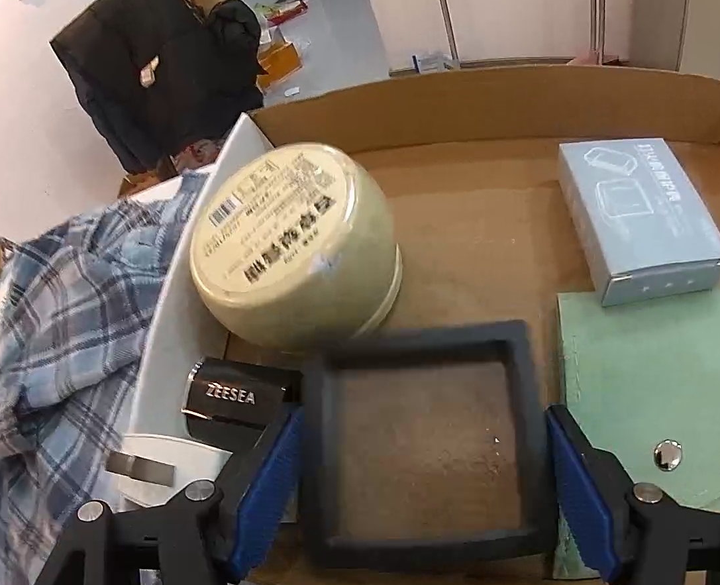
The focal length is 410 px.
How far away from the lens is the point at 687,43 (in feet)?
2.098

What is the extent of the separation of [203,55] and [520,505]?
1321 mm

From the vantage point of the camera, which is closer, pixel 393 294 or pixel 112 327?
pixel 393 294

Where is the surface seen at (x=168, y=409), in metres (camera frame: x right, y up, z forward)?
(-0.072, -0.042, 0.135)

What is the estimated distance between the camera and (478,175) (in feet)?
0.535

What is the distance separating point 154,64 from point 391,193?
1230 millimetres

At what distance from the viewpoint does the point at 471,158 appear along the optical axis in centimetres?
16.8

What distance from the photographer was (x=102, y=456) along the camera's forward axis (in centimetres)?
17.4

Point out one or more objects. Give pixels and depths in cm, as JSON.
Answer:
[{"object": "black square frame box", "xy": [421, 445], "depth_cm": 9.9}, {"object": "round cream tin", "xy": [288, 246], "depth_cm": 11.9}, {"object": "white plug", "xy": [150, 465], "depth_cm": 9.6}, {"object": "grey-blue carton", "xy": [640, 219], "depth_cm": 10.6}, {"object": "black ZEESEA case", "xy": [232, 395], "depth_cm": 12.4}, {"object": "mint-green pouch", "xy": [652, 384], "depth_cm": 9.9}]

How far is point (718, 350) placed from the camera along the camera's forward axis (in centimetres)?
9.3

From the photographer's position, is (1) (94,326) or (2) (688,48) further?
(2) (688,48)

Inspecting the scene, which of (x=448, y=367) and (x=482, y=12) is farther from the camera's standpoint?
(x=482, y=12)

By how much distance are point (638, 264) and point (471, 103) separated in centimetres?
9.8

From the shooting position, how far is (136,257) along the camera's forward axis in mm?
215

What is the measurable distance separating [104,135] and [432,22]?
1.227 meters

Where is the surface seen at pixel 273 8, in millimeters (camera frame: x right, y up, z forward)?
(-733, 2125, 2493)

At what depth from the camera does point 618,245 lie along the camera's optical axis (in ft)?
0.343

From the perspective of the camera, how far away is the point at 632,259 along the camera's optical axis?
0.330ft
